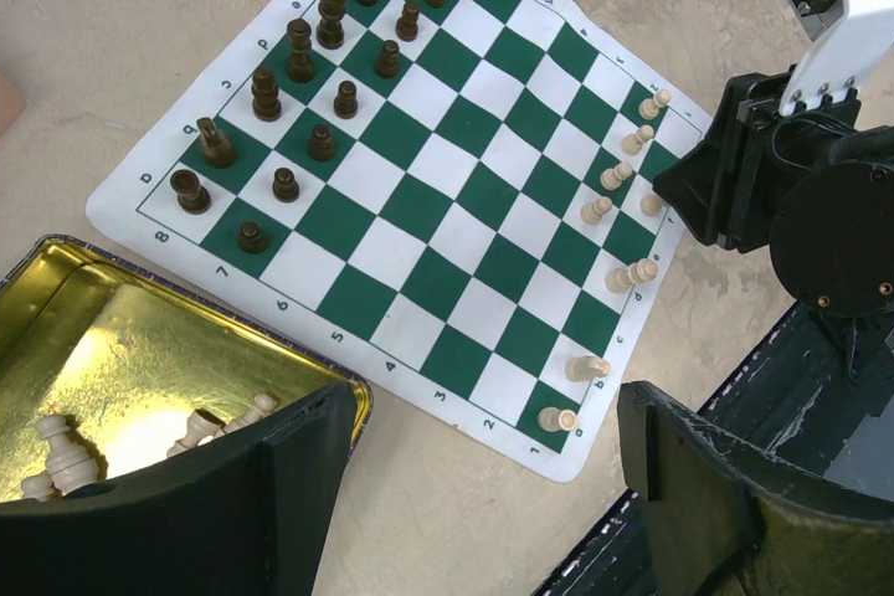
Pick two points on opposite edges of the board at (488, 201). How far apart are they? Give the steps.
Physical size ≈ 33.5 cm
Opposite edges: (220, 55), (656, 292)
Size in pixels = √((656 − 220)² + (292 − 55)²) = 496 px
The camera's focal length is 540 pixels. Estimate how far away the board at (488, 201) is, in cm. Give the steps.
Distance = focal length × physical size ÷ size in pixels = 540 × 33.5 ÷ 496 = 36.5 cm
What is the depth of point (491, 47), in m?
0.396
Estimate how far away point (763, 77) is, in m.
0.271
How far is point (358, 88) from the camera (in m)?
0.354
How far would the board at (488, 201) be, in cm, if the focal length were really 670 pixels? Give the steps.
Distance = focal length × physical size ÷ size in pixels = 670 × 33.5 ÷ 496 = 45.3 cm
